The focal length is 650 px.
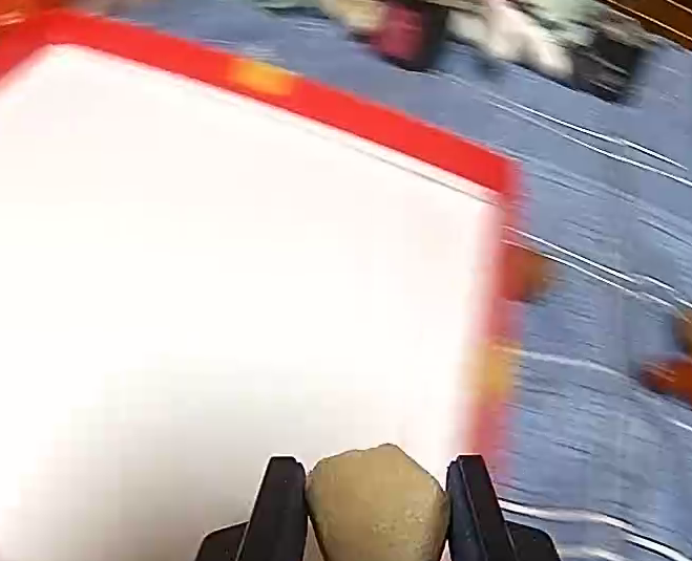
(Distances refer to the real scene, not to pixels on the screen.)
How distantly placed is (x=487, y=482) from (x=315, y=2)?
402mm

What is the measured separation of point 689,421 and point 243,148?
0.233m

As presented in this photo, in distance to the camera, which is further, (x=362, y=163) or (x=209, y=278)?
(x=362, y=163)

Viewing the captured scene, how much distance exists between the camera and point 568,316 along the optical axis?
270 millimetres

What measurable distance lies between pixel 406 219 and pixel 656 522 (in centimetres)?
16.5

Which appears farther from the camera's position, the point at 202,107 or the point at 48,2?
the point at 48,2

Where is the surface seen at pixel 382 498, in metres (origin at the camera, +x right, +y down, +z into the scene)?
(0.006, 0.037, 0.107)

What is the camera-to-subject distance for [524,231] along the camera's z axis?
1.008 feet

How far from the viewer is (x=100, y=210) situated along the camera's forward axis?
0.804ft

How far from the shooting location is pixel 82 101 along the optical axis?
0.293m

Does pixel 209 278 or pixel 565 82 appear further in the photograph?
pixel 565 82

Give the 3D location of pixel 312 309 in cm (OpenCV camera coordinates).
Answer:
(-1.2, 1.1, 23.6)

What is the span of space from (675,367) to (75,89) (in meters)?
0.311

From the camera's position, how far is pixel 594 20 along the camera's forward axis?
462mm

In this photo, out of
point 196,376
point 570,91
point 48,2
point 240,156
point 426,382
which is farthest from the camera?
point 48,2

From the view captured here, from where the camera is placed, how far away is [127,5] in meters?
0.886

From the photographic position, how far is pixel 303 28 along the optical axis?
0.414 metres

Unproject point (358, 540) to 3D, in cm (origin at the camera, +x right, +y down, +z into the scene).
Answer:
(0.2, 4.5, 10.5)

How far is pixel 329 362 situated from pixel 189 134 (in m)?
0.138

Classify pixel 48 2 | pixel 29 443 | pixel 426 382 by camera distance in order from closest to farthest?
pixel 29 443 → pixel 426 382 → pixel 48 2

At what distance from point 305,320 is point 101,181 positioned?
10.7 centimetres

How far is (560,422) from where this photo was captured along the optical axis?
0.228 metres

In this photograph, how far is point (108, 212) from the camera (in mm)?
245
